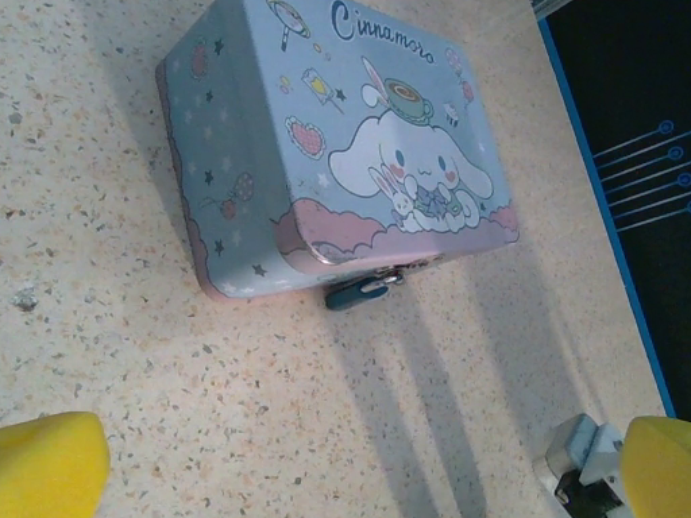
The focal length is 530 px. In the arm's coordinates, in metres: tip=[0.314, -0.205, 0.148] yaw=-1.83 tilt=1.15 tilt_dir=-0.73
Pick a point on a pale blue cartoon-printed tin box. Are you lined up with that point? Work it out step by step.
Pale blue cartoon-printed tin box: at (332, 142)
Where the gripper would land if lowered straight down: (80, 473)
Error right in the image ≈ 0.041 m
Error up in the image ≈ 0.122 m
Image right, in the arm's axes = (cos(yaw), sin(yaw)) = (cos(-1.83), sin(-1.83)) = (-0.256, -0.967)
Image up, in the arm's axes = (-sin(yaw), cos(yaw)) = (0.967, -0.256)
Move = error right × image right + error up × image up = 0.041 × (-0.256, -0.967) + 0.122 × (0.967, -0.256) = (0.107, -0.071) m
Goal = tip + move = (0.314, -0.205) + (0.107, -0.071) = (0.421, -0.276) m
Distance to move = √(0.107² + (-0.071)²) = 0.128 m
Lined up (within 0.02 m)? 0.128 ≥ 0.02, so no
